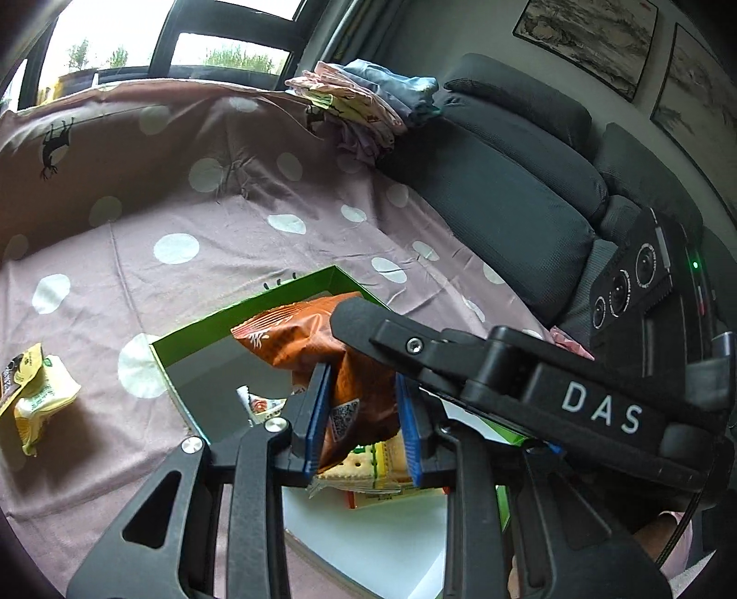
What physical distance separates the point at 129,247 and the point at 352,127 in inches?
22.82

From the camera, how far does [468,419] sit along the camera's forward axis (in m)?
0.258

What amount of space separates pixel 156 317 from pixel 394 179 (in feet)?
2.224

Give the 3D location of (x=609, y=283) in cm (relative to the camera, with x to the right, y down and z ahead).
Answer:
(12.6, -0.9, 10.8)

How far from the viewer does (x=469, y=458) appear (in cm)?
6.2

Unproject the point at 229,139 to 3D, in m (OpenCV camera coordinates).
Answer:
(-0.266, -0.306, 0.422)

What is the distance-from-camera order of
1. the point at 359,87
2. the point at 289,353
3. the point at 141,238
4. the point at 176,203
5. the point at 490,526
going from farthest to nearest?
the point at 359,87 → the point at 176,203 → the point at 141,238 → the point at 289,353 → the point at 490,526

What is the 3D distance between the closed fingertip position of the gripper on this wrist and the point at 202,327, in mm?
139

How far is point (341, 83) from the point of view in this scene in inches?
22.12

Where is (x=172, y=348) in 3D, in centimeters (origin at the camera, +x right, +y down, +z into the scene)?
(-14.6, 3.5, 17.0)

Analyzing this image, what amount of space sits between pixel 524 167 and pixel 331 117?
583mm

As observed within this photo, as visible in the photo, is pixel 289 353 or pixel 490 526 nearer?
pixel 490 526

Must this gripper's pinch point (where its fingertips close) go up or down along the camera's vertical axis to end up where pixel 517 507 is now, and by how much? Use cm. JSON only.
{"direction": "down", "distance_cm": 2.1}

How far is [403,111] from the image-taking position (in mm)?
611

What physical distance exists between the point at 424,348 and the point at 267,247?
1.191 ft

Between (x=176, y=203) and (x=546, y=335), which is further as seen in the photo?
(x=546, y=335)

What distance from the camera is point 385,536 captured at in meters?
0.169

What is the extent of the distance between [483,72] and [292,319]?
3.589 ft

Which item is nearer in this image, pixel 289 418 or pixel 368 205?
pixel 289 418

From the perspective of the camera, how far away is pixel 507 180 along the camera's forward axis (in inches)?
26.68

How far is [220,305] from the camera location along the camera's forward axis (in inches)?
11.13

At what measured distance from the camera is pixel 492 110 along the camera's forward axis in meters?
0.731

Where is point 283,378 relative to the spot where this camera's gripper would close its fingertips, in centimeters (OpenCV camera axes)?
(-8.2, 3.8, 12.2)

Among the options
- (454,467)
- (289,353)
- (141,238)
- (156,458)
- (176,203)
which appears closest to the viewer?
(454,467)

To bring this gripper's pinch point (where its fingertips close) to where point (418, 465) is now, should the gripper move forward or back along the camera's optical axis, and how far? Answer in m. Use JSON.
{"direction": "back", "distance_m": 0.063}

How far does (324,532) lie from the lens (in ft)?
0.520

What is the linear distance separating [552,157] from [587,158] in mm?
181
